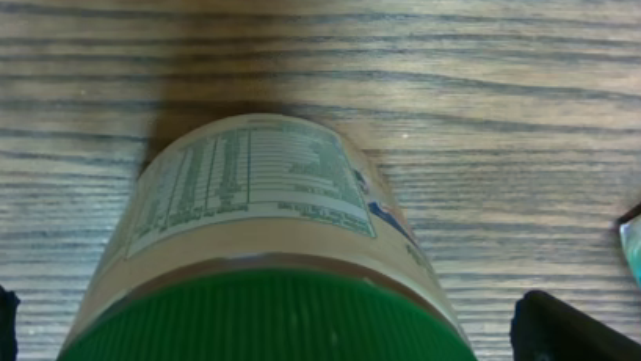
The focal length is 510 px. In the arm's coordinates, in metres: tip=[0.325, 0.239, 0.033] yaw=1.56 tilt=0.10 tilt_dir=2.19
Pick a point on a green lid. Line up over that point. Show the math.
Green lid: pixel (256, 339)
Where the gripper would land: (265, 208)
Gap right in the picture ≈ -0.004 m
Gap up in the picture ≈ 0.023 m (as if seen from straight overhead; perspective puts the point's pixel below the landing spot)
Picture right, in the arm's axes = (cos(yaw), sin(yaw)) = (cos(1.56), sin(1.56)) = (0.011, 1.000)
Picture up, in the arm's axes = (-sin(yaw), cos(yaw)) = (-1.000, 0.011)
Move = gap right · picture right + gap up · picture up = -0.004 · (0.011, 1.000) + 0.023 · (-1.000, 0.011) = (-0.023, -0.004) m
Goal = tip + move = (0.325, 0.239) + (-0.023, -0.004) = (0.302, 0.235) m
Distance to move = √((-0.023)² + (-0.004)²) = 0.023 m
Lined up already (within 0.02 m)? 0.023 ≥ 0.02, so no
